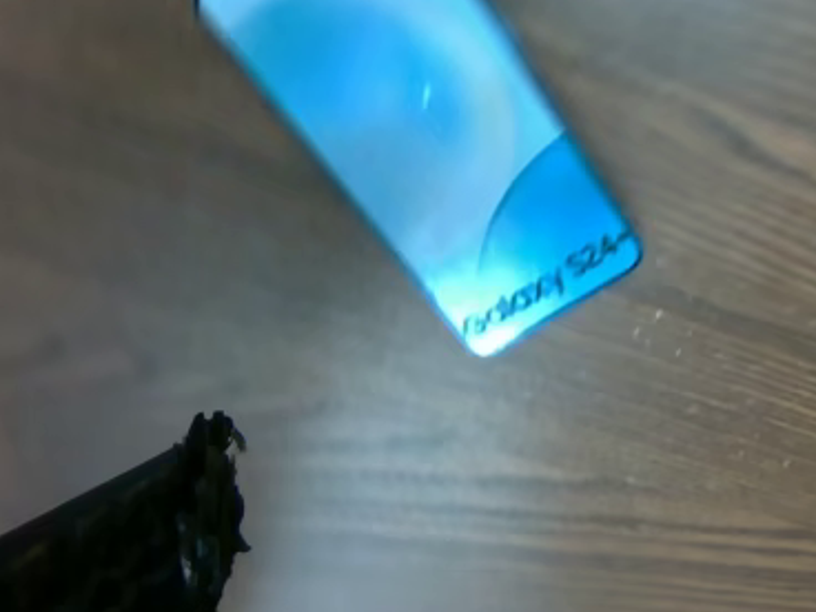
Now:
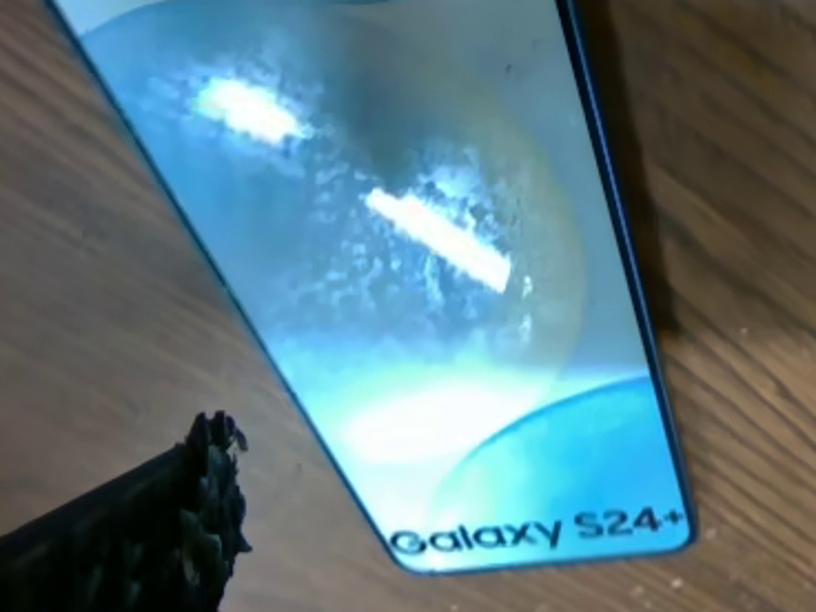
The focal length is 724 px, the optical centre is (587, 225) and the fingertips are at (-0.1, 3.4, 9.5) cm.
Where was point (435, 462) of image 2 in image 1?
[469, 247]
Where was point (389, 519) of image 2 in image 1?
[457, 310]
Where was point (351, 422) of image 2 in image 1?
[414, 236]
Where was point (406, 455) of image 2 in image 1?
[452, 249]
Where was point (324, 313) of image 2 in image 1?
[378, 149]
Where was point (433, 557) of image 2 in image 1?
[492, 333]
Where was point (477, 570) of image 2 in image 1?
[524, 339]
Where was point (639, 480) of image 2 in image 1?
[588, 214]
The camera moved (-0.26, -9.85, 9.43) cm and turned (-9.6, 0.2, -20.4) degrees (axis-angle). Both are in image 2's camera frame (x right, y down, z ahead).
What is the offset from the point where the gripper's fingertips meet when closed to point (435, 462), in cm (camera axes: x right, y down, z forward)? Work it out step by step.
Same point in image 1: (469, 247)
Lens distortion: small
Corrected for the turn = (469, 247) rotated by (9.6, -0.2, 20.4) degrees = (486, 84)
Shift in y = 84 - 462 = -378 px
Pixels from centre = 84 - 225 = -141 px
Depth = (focal length · move down - pixels from centre · move ahead) / shift = (724 · (-9.85) - (-141) · 9.43) / (-378) = (-7131.4 - (-1329.63)) / (-378) = -5801.77 / (-378) = 15.3 cm
Right of the camera = (x - centre x) · depth / focal length = (435 - 587) · 15.3 / 724 = -3.2 cm
Down from the camera = (y - centre y) · depth / focal length = (462 - 225) · 15.3 / 724 = 5.0 cm
Offset = (right, down, depth) - fingertips = (-3.2, 5.0, 15.3) - (-0.1, 3.4, 9.5) = (-3.1, 1.6, 5.8) cm
Between the fingers? no
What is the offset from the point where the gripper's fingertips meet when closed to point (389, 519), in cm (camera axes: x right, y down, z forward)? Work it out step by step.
Same point in image 1: (457, 310)
Lens distortion: small
Corrected for the turn = (457, 310) rotated by (9.6, -0.2, 20.4) degrees = (454, 140)
Shift in y = 140 - 519 = -379 px
Pixels from centre = 140 - 225 = -85 px
Depth = (focal length · move down - pixels from centre · move ahead) / shift = (724 · (-9.85) - (-85) · 9.43) / (-379) = (-7131.4 - (-801.55)) / (-379) = -6329.85 / (-379) = 16.7 cm
Right of the camera = (x - centre x) · depth / focal length = (389 - 587) · 16.7 / 724 = -4.6 cm
Down from the camera = (y - centre y) · depth / focal length = (519 - 225) · 16.7 / 724 = 6.8 cm
Offset = (right, down, depth) - fingertips = (-4.6, 6.8, 16.7) - (-0.1, 3.4, 9.5) = (-4.5, 3.4, 7.2) cm
Between the fingers? no
